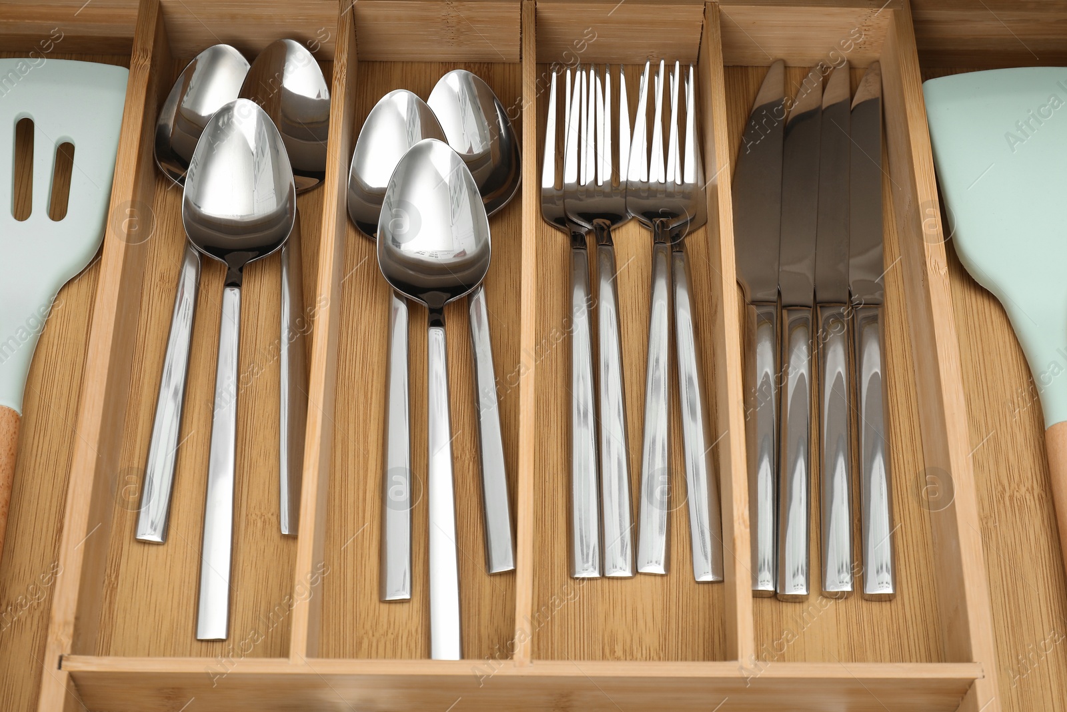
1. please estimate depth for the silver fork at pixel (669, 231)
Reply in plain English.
Close to 51.5 cm.
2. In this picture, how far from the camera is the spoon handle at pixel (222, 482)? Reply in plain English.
Its depth is about 47.0 cm.
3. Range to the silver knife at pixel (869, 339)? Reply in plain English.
49.3 cm, roughly.
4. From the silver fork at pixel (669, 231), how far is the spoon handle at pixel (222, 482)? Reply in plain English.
Somewhere around 19.8 cm.
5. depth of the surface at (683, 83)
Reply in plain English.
Around 54.7 cm.
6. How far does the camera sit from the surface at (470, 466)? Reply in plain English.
Roughly 48.5 cm.
